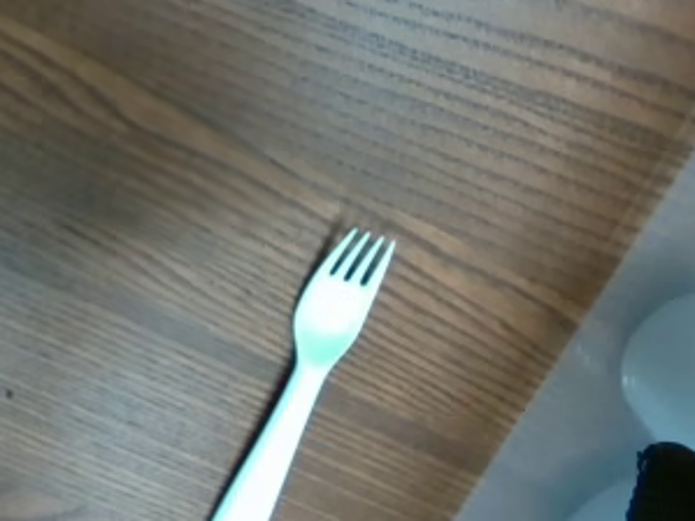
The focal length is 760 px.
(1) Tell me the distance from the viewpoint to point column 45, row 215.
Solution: approx. 10 in
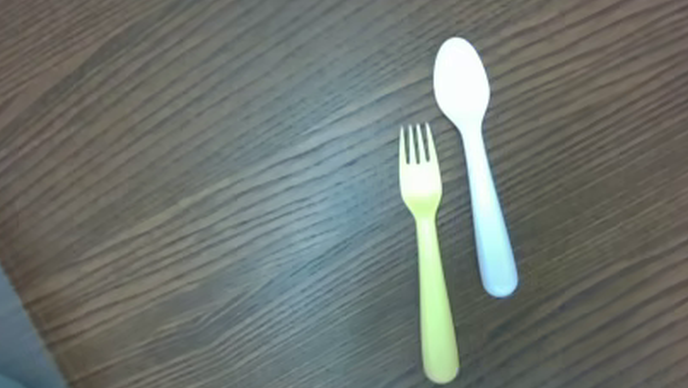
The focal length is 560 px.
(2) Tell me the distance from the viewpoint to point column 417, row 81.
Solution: approx. 14 in
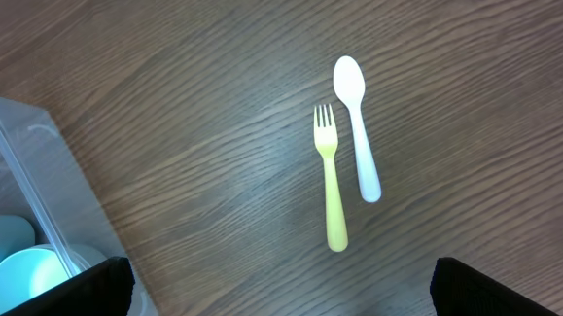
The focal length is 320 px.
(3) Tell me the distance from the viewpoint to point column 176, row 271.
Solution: approx. 15 in
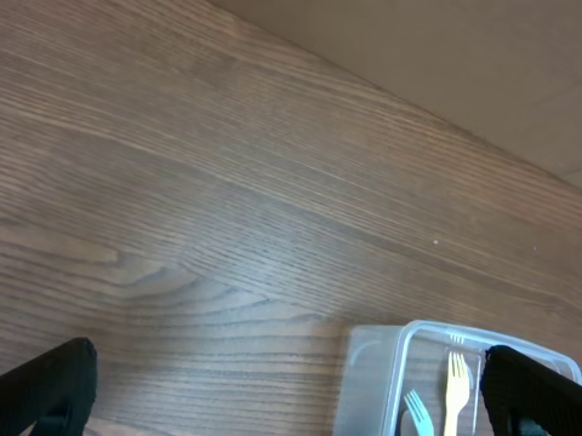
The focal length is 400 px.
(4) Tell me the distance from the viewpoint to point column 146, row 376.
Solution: approx. 12 in
